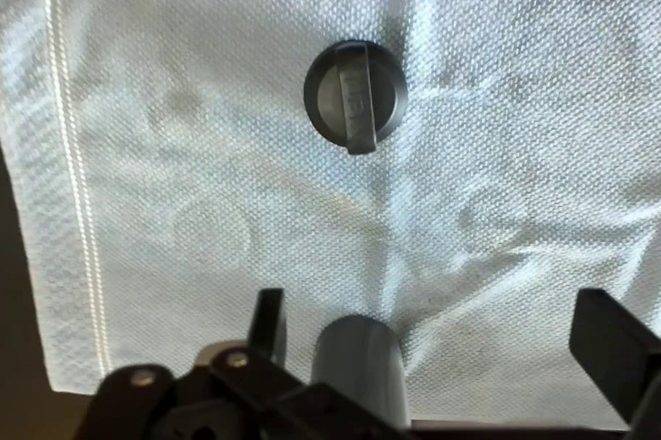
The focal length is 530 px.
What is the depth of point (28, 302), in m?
0.513
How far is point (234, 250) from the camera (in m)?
0.483
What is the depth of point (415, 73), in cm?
41.7
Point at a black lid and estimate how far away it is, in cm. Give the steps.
Position in the image: (354, 74)
Endpoints: (318, 132), (391, 55)
Apparent size = sqrt((391 - 318)**2 + (132 - 55)**2) = 106 px
Actual size ~ 7.3 cm
Distance = focal length * actual size / apparent size = 530 * 7.3 / 106 = 36.5 cm
